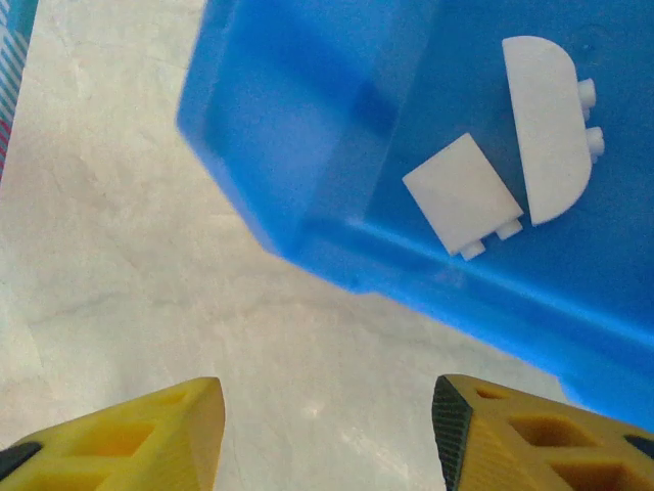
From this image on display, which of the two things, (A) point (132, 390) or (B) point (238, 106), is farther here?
(A) point (132, 390)

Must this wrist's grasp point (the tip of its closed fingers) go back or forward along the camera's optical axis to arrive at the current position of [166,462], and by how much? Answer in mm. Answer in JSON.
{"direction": "back", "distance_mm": 31}

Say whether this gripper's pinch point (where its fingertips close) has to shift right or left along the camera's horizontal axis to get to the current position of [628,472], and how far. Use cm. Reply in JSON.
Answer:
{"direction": "right", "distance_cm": 4.1}

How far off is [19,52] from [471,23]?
1.255 feet

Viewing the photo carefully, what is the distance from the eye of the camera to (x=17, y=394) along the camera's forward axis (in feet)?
1.151

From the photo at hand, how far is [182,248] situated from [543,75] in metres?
0.212

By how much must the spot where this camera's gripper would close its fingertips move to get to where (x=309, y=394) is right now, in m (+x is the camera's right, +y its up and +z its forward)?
(-0.008, -0.043, 0.121)

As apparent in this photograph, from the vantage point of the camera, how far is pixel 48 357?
32.8 cm

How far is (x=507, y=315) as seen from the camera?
0.392 ft

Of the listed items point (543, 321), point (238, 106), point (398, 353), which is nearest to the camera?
point (238, 106)

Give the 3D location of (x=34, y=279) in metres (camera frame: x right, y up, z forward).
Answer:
(-0.244, -0.028, 0.337)

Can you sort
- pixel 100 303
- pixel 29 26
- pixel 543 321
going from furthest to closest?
pixel 29 26 > pixel 100 303 > pixel 543 321

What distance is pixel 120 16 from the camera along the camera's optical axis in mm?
282

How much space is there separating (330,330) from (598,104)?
15.0 cm

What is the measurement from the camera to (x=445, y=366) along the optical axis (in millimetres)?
180

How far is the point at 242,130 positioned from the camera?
0.109m

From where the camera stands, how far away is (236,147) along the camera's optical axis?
4.31 inches

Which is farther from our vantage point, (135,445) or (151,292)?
(151,292)

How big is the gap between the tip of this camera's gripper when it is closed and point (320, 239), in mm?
65

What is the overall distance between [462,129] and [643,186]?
69 mm

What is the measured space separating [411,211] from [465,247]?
3.2 cm

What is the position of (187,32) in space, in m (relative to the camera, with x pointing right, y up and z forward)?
(-0.085, 0.136, 0.252)

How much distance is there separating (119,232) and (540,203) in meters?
0.265

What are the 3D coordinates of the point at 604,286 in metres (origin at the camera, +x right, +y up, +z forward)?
(0.106, -0.015, 0.149)

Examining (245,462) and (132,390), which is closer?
(245,462)

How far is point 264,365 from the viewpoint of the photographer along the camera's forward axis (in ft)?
0.744

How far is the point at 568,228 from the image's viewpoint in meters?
0.155
